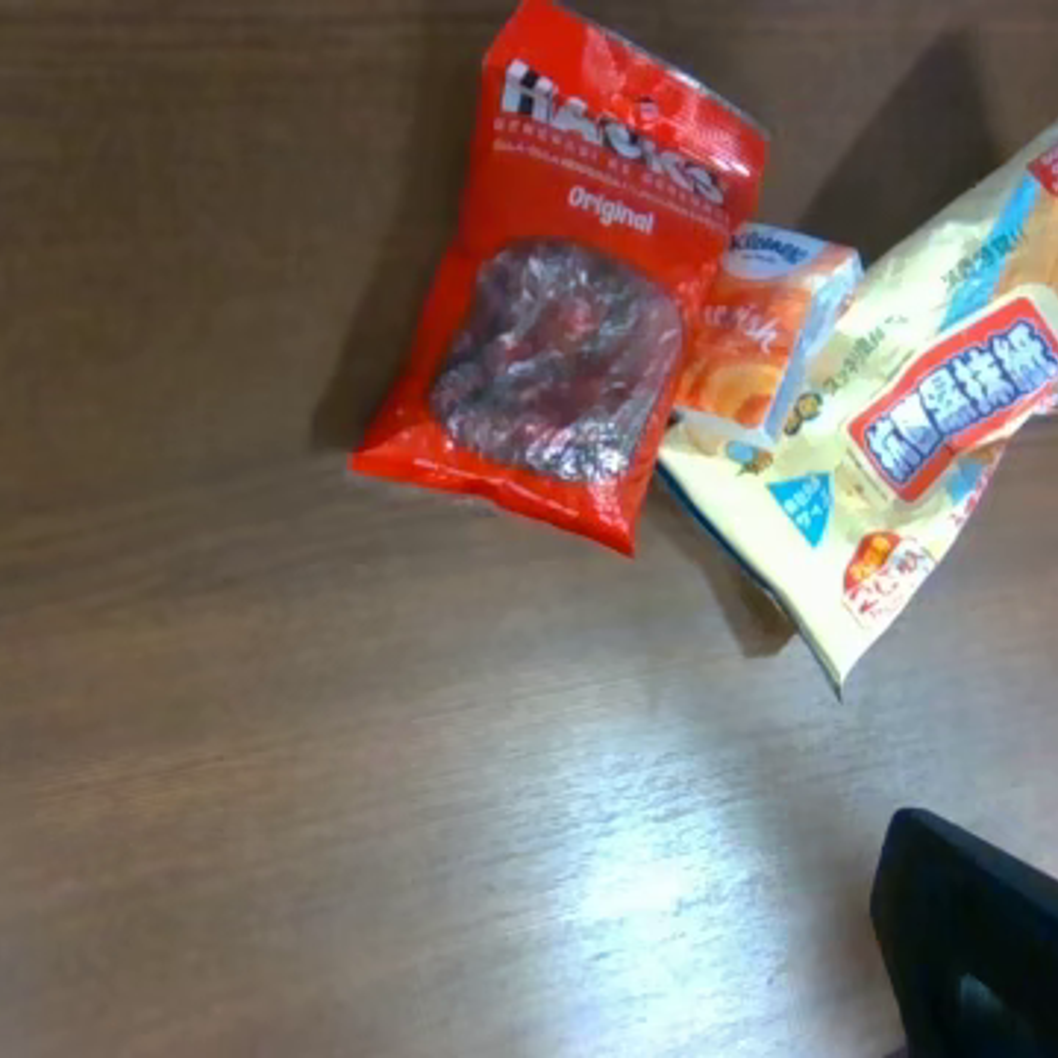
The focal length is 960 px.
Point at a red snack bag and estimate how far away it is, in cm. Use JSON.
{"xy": [618, 160], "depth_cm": 31.3}
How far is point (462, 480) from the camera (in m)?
0.328
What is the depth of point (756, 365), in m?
0.325
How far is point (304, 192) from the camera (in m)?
0.321
